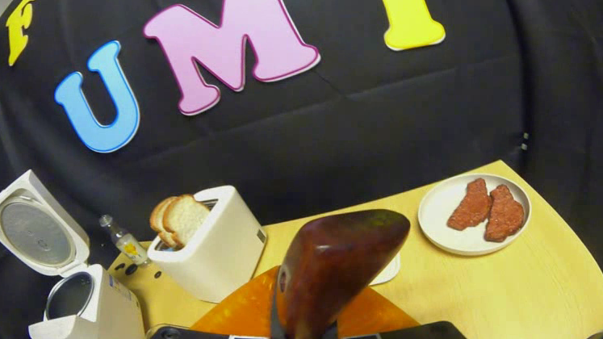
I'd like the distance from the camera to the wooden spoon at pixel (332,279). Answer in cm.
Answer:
Its depth is about 6.4 centimeters.
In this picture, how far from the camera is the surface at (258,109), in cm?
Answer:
The camera is 56.7 centimeters from the surface at (258,109).
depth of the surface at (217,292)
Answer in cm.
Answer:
The camera is 38.2 centimeters from the surface at (217,292).
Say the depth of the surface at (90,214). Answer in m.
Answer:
0.686 meters, roughly.
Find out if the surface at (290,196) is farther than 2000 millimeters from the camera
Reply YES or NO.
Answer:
NO
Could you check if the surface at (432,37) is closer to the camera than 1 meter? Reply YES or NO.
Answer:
YES
